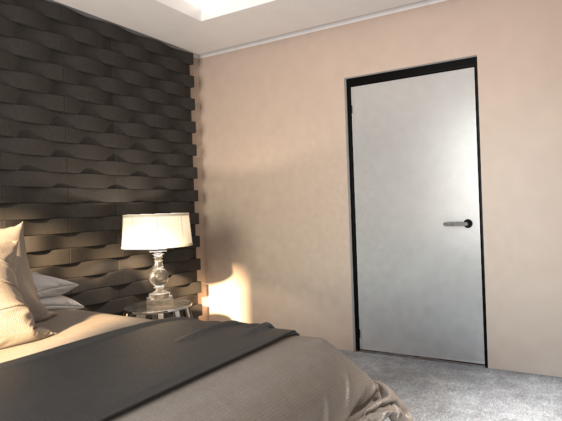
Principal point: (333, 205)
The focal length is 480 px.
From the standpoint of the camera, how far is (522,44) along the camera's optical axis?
3.09 metres

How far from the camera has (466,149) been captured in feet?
10.9

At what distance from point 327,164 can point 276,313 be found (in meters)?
1.33

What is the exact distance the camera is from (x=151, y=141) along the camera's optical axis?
12.4ft

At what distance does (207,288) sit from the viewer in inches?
173

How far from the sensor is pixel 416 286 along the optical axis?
3.51 m

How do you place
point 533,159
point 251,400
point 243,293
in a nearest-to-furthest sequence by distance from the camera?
1. point 251,400
2. point 533,159
3. point 243,293

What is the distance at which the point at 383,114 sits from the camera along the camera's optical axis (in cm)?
361

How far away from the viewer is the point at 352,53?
3659 mm

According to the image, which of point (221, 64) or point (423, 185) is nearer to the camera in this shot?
point (423, 185)

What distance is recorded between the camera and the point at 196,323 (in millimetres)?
2126

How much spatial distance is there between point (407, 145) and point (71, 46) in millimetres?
2389

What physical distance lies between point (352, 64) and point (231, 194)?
1.54m

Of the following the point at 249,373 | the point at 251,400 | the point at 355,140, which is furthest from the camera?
the point at 355,140

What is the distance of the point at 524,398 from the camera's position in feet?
8.86

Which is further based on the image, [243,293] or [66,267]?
[243,293]

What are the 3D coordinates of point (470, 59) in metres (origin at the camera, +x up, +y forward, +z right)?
(1.00, 3.28, 0.93)

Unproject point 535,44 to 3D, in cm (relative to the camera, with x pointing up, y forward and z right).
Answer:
(102, 305, 127)

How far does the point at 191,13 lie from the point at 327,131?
4.25 ft

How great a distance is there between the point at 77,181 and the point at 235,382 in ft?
7.71

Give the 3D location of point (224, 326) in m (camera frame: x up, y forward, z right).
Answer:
(-0.52, 2.05, -0.47)

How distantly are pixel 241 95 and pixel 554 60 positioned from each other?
8.08 ft
